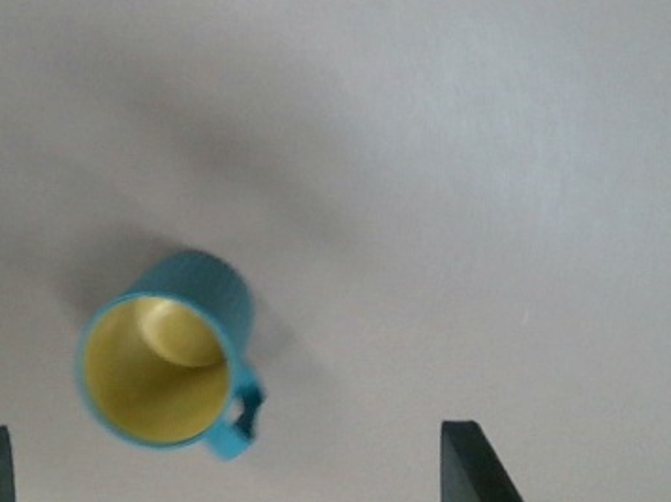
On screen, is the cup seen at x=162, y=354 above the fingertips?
yes
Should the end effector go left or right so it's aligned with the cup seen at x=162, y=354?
left
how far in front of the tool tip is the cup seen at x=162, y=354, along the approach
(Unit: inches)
10.8 in
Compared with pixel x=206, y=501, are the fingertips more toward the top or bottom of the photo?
top
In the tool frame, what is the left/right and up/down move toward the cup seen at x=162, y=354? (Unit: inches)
left: 2.2 in, down: 3.3 in
